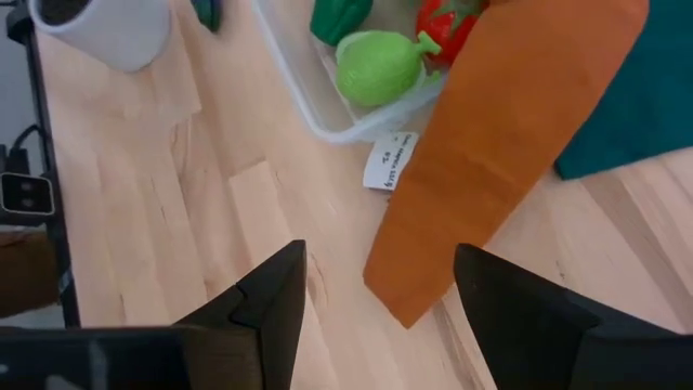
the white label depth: 26.3 cm
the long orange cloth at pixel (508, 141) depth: 19.9 cm
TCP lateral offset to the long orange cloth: 8.3 cm right
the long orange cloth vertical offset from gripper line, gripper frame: 1.6 cm up
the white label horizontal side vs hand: Right
